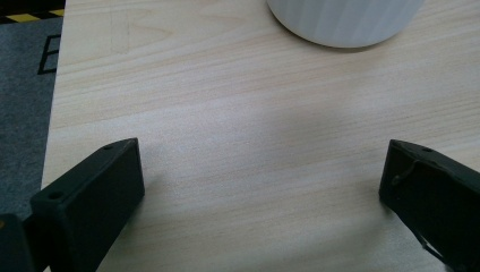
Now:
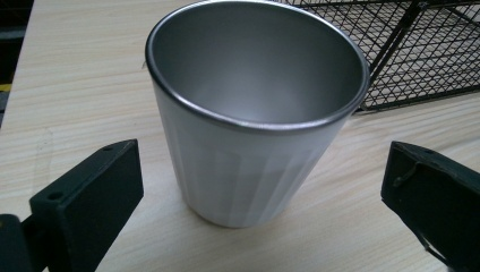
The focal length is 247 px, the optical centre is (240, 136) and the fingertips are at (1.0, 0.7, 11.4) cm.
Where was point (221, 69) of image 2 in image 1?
out of view
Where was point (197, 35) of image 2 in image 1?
out of view
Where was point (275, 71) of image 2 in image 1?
out of view
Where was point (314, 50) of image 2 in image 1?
out of view
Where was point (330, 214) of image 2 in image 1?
[455, 50]
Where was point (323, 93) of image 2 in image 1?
out of view
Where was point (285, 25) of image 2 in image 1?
out of view
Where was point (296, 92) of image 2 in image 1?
out of view
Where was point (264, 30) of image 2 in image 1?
out of view
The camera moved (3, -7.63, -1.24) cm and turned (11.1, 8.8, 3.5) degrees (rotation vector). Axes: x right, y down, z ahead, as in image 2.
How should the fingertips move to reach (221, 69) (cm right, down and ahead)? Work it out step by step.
In image 1: out of view, so can't triangulate
Estimated depth ~ 14.1 cm
Right of the camera = (x - centre x) * depth / focal length = (221 - 240) * 14.1 / 247 = -1.1 cm
Down from the camera = (y - centre y) * depth / focal length = (69 - 136) * 14.1 / 247 = -3.8 cm
From the fingertips = (right, down, depth) - fingertips = (-1.1, -3.8, 14.1) - (1.0, 0.7, 11.4) = (-2.1, -4.5, 2.7) cm
Is that point where the fingertips would close? no
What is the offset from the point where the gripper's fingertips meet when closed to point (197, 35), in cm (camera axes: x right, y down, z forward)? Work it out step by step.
In image 1: out of view, so can't triangulate
Estimated depth ~ 12.1 cm
Right of the camera = (x - centre x) * depth / focal length = (197 - 240) * 12.1 / 247 = -2.1 cm
Down from the camera = (y - centre y) * depth / focal length = (35 - 136) * 12.1 / 247 = -4.9 cm
From the fingertips = (right, down, depth) - fingertips = (-2.1, -4.9, 12.1) - (1.0, 0.7, 11.4) = (-3.1, -5.6, 0.7) cm
Is that point where the fingertips would close? no
